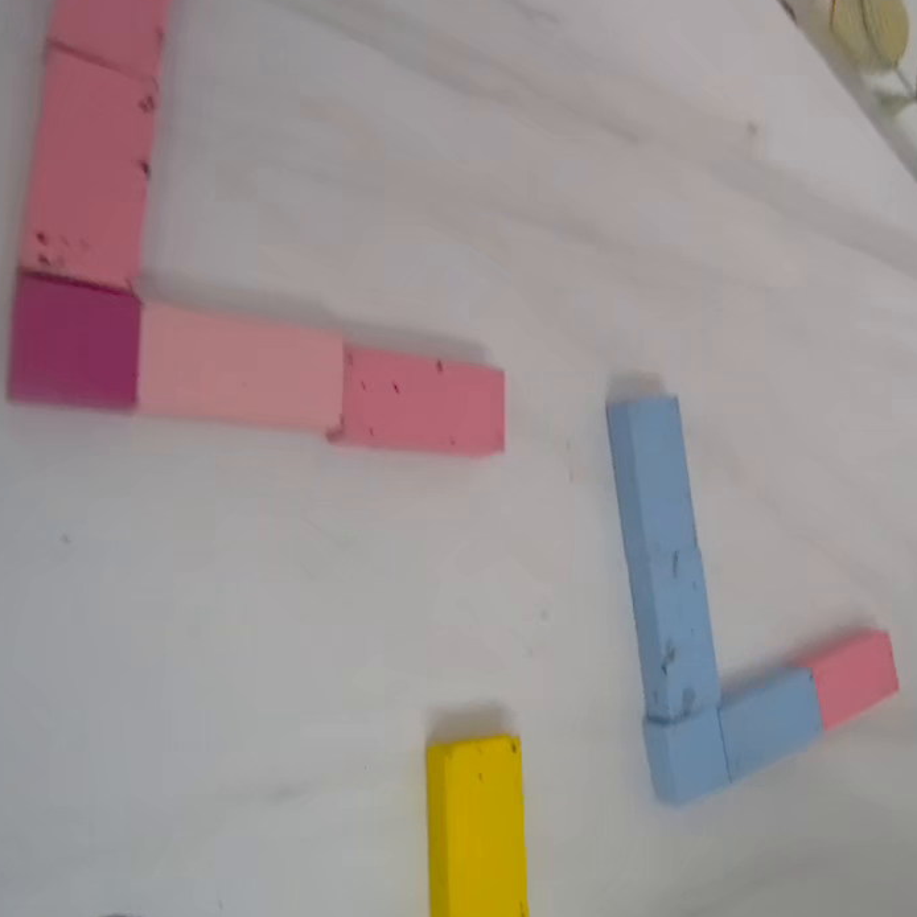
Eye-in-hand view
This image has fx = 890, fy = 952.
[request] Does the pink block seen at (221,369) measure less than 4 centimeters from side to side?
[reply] Yep
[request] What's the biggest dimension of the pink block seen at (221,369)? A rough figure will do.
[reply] ~6 centimeters
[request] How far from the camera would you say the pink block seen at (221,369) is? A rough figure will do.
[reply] ~26 centimeters
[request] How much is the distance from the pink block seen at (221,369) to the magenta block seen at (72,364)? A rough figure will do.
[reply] ~4 centimeters
